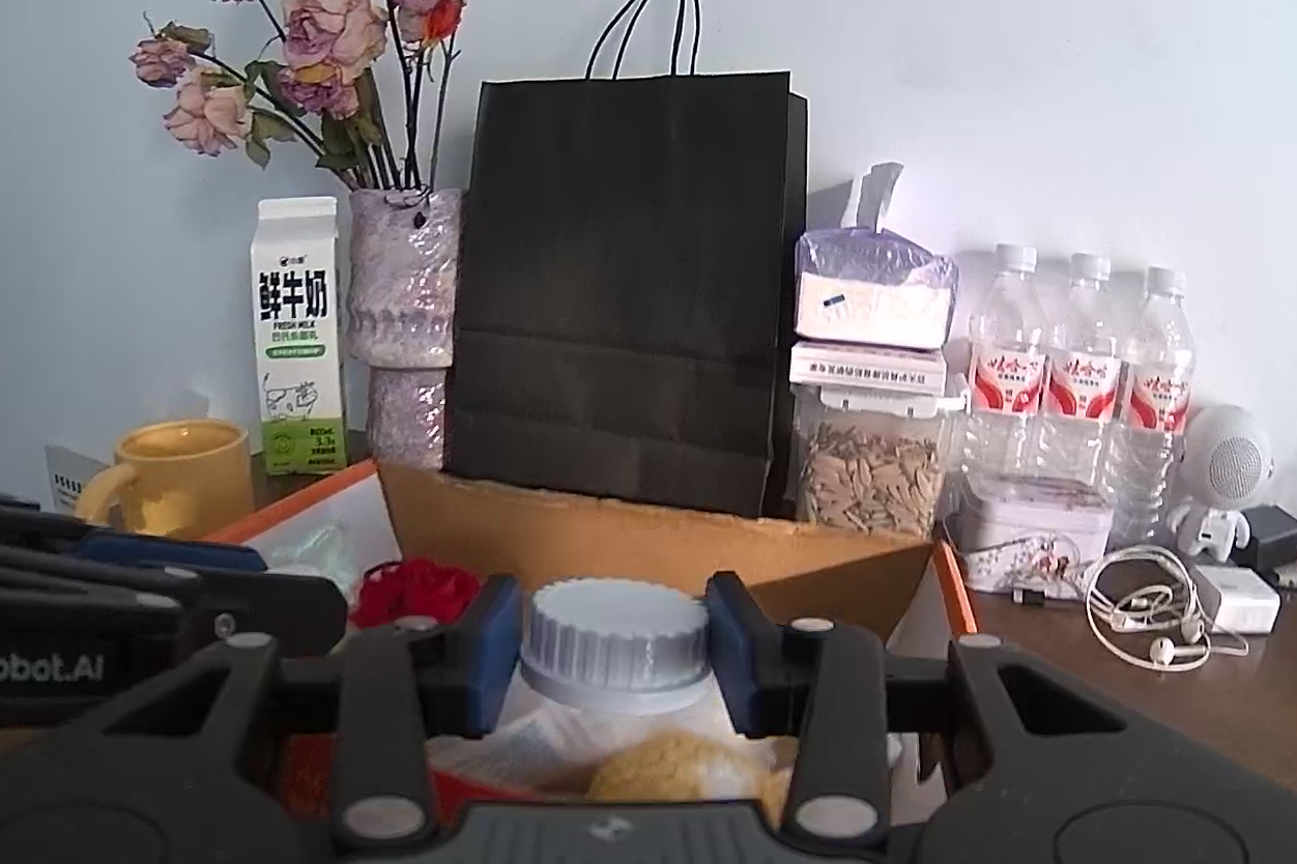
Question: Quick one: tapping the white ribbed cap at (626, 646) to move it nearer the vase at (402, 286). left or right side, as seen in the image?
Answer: Right.

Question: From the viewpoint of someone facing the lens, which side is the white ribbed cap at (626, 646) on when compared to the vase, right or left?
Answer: Left.

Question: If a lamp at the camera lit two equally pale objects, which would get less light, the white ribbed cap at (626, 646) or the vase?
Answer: The vase.

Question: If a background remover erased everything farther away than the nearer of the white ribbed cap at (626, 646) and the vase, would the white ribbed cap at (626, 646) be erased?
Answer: No.

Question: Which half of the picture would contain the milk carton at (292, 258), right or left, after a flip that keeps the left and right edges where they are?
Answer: Left.

